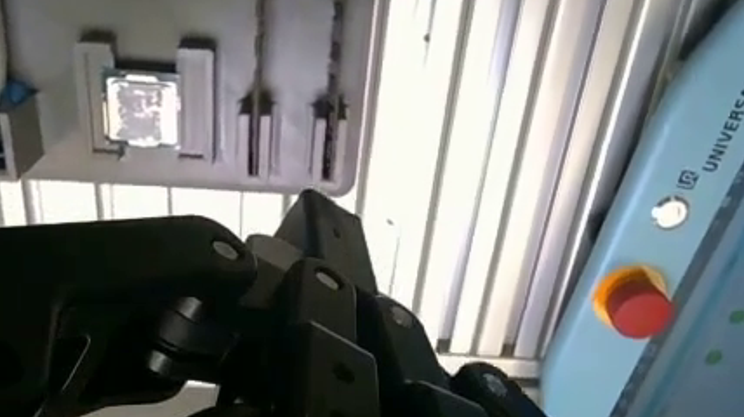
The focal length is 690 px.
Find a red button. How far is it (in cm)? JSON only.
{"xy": [635, 303], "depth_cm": 33.6}
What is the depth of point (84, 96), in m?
0.327
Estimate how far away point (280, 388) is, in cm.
9.1
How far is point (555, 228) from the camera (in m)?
0.375
